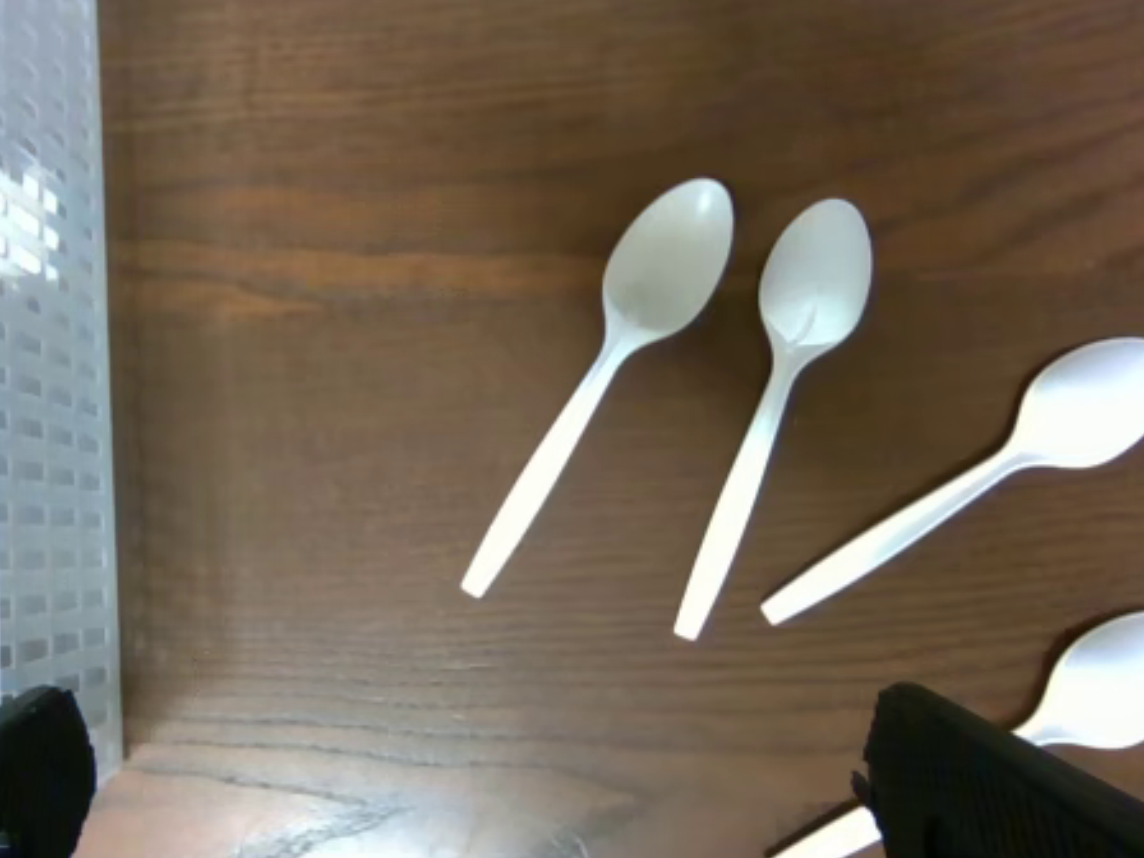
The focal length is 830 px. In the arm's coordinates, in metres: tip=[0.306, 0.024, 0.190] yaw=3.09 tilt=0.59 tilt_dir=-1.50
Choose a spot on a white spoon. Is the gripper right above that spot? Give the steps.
White spoon: at (1129, 672)
Going straight down, the gripper lands at: (510, 638)
Gap right in the picture ≈ 0.205 m
Gap up in the picture ≈ -0.008 m
Picture right, in the arm's axes = (cos(yaw), sin(yaw)) = (cos(3.09), sin(3.09)) = (-0.999, 0.052)
Picture up, in the arm's axes = (-sin(yaw), cos(yaw)) = (-0.052, -0.999)
Move = gap right × picture right + gap up × picture up = 0.205 × (-0.999, 0.052) + (-0.008) × (-0.052, -0.999) = (-0.204, 0.019) m
Goal = tip + move = (0.306, 0.024) + (-0.204, 0.019) = (0.102, 0.043) m
Distance to move = √((-0.204)² + 0.019²) = 0.205 m
Lined up (within 0.02 m)? 0.205 ≥ 0.02, so no
